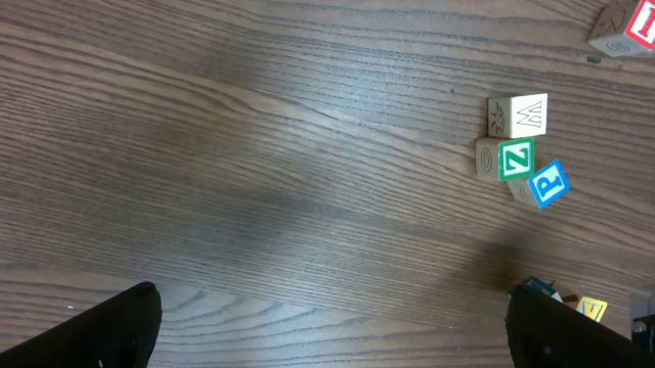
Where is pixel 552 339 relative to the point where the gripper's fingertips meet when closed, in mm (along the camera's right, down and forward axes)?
(52, 2, -20)

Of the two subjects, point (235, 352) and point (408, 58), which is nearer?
point (408, 58)

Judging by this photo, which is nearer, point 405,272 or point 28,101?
point 28,101

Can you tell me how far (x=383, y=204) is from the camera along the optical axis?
27.3cm

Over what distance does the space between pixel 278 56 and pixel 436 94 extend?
0.408 feet

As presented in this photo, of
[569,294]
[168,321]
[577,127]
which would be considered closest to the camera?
[168,321]

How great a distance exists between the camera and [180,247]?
255 millimetres

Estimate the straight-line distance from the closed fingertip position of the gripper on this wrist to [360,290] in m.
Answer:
0.203

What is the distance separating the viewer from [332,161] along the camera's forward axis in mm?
259

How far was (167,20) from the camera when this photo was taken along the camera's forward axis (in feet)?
0.726

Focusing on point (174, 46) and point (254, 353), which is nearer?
point (174, 46)

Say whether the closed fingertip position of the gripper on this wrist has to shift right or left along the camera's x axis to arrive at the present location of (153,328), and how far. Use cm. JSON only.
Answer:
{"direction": "left", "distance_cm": 4.7}

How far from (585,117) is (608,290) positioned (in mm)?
181

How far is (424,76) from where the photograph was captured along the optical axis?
0.256m

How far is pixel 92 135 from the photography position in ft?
0.750

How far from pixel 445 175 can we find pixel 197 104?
0.660 ft

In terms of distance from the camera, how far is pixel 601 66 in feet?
0.911

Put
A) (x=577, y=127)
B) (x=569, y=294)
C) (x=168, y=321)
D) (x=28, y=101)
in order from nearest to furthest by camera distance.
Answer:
(x=28, y=101)
(x=168, y=321)
(x=577, y=127)
(x=569, y=294)

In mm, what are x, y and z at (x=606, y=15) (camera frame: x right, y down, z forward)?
(220, -134, 261)

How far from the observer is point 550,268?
1.029 ft

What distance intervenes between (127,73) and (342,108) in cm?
15.1

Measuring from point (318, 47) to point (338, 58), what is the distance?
0.053ft

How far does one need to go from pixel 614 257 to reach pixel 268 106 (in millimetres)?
358

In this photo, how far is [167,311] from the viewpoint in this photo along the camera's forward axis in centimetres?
26.4

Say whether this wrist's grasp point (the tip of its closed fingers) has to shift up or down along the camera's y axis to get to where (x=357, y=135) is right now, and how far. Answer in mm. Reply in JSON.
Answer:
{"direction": "up", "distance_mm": 72}

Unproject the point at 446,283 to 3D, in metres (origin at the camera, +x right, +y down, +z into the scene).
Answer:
(0.106, 0.089, 0.299)

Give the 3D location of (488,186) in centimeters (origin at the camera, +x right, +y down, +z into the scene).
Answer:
(13.7, 0.1, 28.5)
